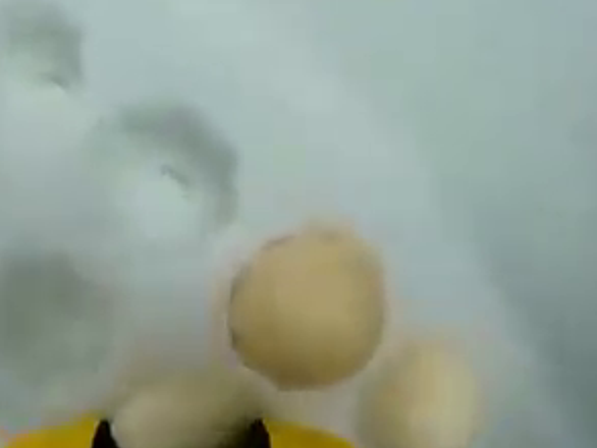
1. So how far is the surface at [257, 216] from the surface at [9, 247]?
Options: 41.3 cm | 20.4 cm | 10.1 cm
10.1 cm
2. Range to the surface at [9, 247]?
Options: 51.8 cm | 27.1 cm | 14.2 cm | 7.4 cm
14.2 cm
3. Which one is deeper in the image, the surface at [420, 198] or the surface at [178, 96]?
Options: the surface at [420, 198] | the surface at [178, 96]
the surface at [420, 198]
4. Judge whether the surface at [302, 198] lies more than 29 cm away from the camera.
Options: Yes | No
No
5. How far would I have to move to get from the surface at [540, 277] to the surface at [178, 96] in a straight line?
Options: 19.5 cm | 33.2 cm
19.5 cm
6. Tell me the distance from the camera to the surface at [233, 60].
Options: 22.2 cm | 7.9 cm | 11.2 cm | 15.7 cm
15.7 cm
